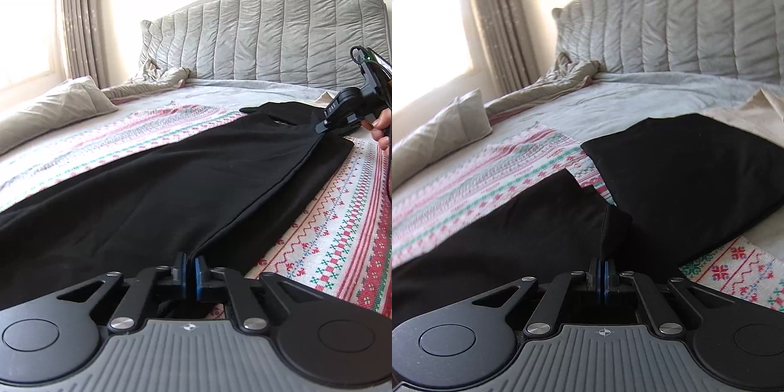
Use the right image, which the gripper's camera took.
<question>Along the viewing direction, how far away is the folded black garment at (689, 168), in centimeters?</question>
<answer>25.3 cm from the camera.</answer>
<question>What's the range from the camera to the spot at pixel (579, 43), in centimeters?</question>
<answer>That's 109.5 cm.</answer>
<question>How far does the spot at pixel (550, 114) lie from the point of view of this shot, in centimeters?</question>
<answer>Roughly 72.9 cm.</answer>
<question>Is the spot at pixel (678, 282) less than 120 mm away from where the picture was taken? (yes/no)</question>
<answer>Yes.</answer>
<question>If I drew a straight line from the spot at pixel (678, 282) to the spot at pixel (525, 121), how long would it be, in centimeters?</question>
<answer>My estimate is 75.8 cm.</answer>
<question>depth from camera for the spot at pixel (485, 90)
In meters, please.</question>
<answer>2.003 m, roughly.</answer>
